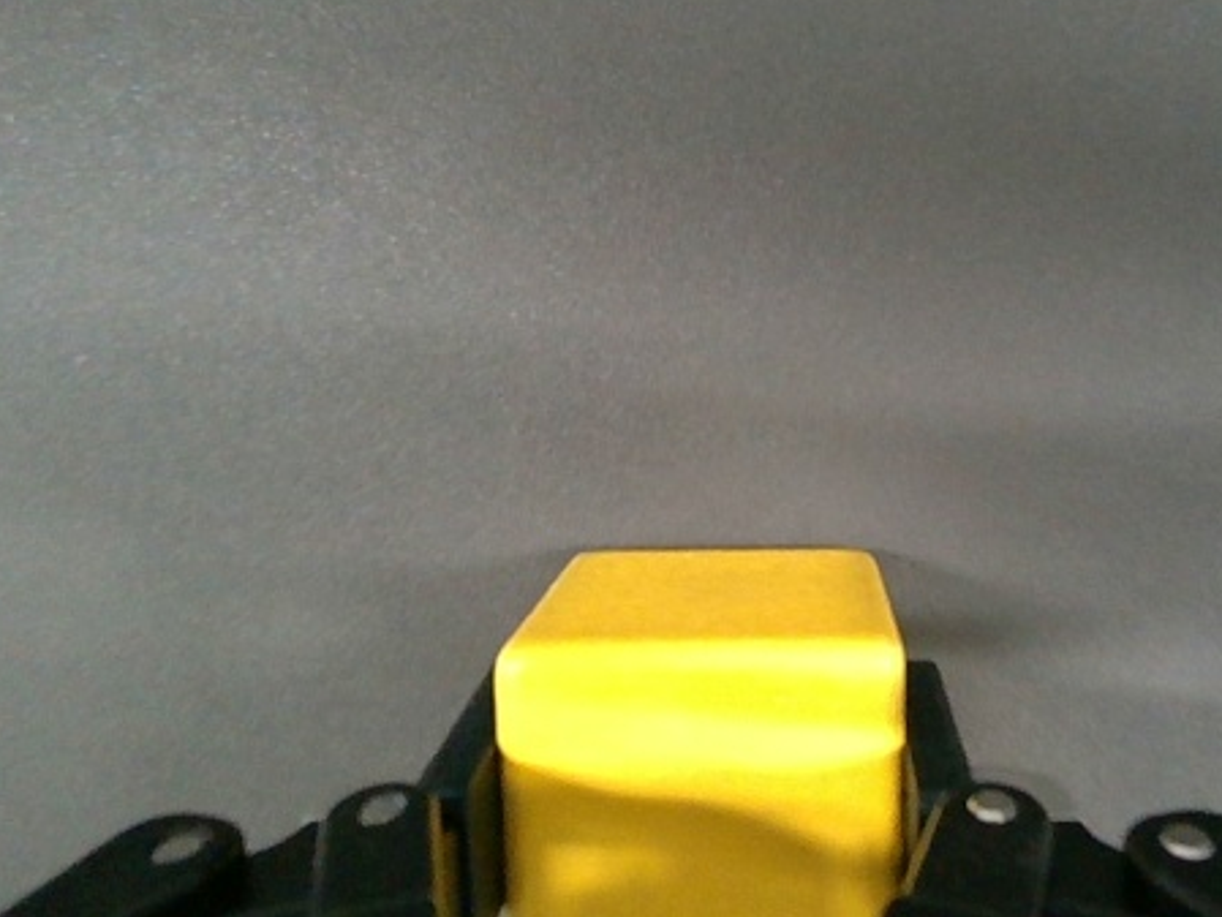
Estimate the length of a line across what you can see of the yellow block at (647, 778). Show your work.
Real span ≈ 4.7 cm
Edge pixels: (504, 778), (899, 778)
Span in pixels = 899 - 504 = 395 px
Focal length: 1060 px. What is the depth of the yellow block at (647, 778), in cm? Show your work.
Distance from the camera = focal length * real span / span in pixels = 1060 * 4.7 / 395 = 12.6 cm
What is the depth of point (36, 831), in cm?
17.7
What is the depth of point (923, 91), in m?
0.17
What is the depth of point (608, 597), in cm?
14.6
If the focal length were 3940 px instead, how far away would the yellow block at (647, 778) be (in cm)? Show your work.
Distance from the camera = focal length * real span / span in pixels = 3940 * 4.7 / 395 = 46.9 cm
